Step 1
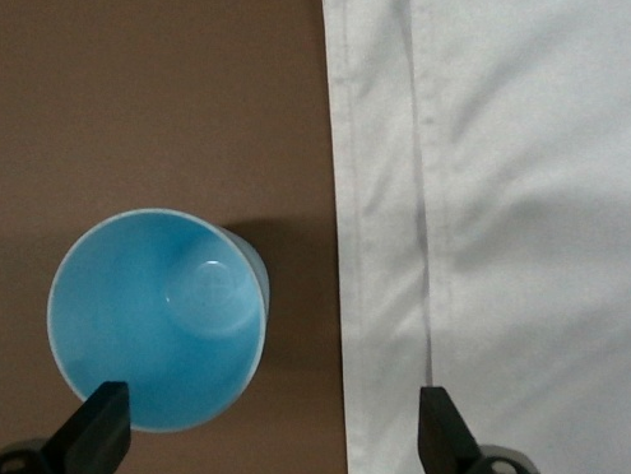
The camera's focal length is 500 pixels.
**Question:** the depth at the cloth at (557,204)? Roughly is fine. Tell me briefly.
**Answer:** Depth: 24 cm.

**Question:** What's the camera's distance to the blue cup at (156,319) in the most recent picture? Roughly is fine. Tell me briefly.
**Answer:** It's roughly 24 cm from the lens.

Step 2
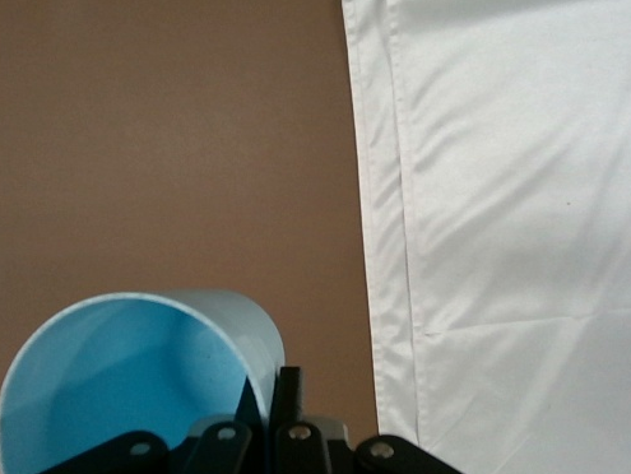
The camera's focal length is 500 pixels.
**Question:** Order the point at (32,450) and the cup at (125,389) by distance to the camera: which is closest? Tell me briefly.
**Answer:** The point at (32,450) is nearer the lens.

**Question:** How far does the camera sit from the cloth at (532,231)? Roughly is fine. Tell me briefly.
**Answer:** Maybe 49 cm.

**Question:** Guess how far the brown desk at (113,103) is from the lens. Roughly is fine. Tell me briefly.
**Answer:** 52 cm or so.

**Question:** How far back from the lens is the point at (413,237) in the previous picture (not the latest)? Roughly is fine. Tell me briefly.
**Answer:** It's 24 cm away.

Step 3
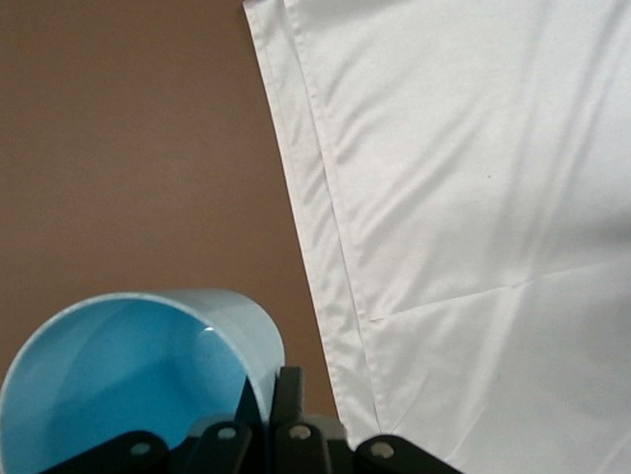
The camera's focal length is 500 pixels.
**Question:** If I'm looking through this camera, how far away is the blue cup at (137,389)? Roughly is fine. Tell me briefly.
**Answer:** Maybe 19 cm.

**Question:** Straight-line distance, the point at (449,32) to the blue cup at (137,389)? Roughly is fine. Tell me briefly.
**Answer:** My estimate is 43 cm.

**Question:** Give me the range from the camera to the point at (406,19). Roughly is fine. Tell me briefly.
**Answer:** Its depth is about 48 cm.

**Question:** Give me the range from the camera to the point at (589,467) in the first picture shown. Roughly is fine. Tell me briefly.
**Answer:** The point at (589,467) in the first picture shown sits about 24 cm away.

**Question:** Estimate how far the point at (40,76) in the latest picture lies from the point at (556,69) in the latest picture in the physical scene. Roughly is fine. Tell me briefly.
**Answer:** Roughly 53 cm.

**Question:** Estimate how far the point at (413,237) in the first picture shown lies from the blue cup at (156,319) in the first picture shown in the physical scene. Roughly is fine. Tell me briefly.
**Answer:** Somewhere around 13 cm.

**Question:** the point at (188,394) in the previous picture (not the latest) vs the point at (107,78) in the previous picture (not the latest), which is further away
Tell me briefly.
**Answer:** The point at (107,78) in the previous picture (not the latest) is the farther one.

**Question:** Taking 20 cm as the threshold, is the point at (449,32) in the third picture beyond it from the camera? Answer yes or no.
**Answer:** yes

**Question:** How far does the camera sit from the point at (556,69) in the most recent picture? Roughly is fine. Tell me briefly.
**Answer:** Approximately 47 cm.

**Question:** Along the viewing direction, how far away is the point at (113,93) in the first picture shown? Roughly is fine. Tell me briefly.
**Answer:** The point at (113,93) in the first picture shown sits about 25 cm away.

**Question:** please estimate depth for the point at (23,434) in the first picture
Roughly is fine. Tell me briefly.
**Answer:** Roughly 26 cm from the viewpoint.

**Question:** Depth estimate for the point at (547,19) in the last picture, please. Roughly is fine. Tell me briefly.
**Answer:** The depth is 47 cm.

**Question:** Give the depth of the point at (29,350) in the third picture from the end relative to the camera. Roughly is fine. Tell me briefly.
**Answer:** Estimated at 25 cm.

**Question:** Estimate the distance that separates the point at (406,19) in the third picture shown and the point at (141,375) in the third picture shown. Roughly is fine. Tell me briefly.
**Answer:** 42 cm

